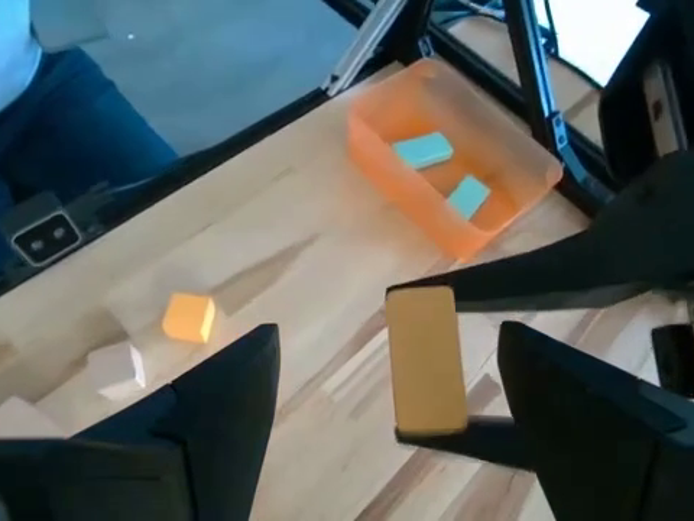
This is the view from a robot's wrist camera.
Q: Swinging the camera right or left would put the orange block at [190, 310] farther from the centre of view. Which is it?
A: right
Q: Which side edge of the image is the orange block at [190, 310] not nearer to than the teal block at [424, 151], right or left?
A: right
Q: If you crop this photo from the top edge downward, is the teal block at [424, 151] the last of the two to be cut away, compared with the orange block at [190, 310]?
A: no
